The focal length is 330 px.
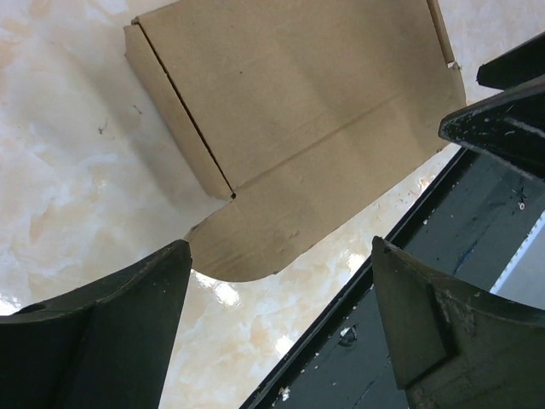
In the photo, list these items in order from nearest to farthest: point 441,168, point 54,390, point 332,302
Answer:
point 54,390, point 332,302, point 441,168

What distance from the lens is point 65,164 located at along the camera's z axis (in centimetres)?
18.2

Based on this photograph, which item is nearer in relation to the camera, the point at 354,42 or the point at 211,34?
the point at 211,34

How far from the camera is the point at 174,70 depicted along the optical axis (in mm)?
152

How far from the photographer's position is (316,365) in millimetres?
261

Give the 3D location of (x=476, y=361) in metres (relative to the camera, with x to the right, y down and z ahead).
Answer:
(0.041, 0.032, 0.068)

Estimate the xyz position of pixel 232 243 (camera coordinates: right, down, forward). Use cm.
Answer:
(-2.3, 2.0, 17.2)

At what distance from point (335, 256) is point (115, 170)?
0.17 m

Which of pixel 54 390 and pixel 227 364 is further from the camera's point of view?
pixel 227 364

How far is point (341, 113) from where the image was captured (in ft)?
0.62

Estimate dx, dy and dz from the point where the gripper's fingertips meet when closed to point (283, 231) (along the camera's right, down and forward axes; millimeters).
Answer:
(2, -5, 33)

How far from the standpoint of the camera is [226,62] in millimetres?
161

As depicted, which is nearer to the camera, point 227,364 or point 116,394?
point 116,394

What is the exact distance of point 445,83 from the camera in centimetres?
22.3

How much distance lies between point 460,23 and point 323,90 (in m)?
0.20

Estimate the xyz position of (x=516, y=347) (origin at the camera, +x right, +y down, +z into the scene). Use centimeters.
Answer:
(4.1, 2.4, 5.7)

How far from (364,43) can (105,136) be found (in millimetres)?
159

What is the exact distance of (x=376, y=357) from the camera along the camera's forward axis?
28.0 cm

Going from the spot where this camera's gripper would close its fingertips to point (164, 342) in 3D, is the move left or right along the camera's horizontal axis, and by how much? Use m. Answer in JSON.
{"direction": "left", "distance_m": 0.041}

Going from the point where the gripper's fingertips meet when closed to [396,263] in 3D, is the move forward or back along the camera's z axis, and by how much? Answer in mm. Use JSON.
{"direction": "back", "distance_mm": 33}

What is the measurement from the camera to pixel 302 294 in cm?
25.1

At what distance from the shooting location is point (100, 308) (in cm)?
7.7

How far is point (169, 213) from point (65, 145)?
2.65 inches

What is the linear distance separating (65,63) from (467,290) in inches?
8.37

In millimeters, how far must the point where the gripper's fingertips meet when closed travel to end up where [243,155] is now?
52

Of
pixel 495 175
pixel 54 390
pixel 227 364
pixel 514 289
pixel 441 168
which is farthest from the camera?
pixel 514 289

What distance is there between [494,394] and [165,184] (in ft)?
0.61
